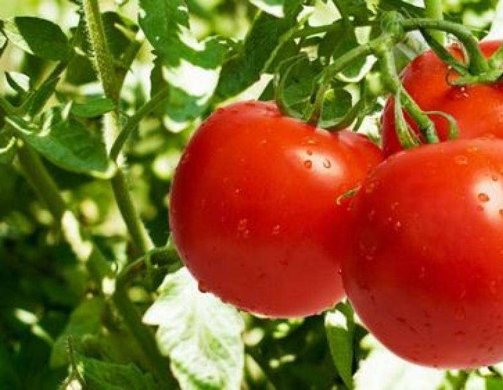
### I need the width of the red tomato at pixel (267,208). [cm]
Approx. 7.3 cm.

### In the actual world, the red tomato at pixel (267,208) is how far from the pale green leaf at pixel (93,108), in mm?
Approx. 86 mm.

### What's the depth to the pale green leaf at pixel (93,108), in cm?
Approx. 72.9 cm.

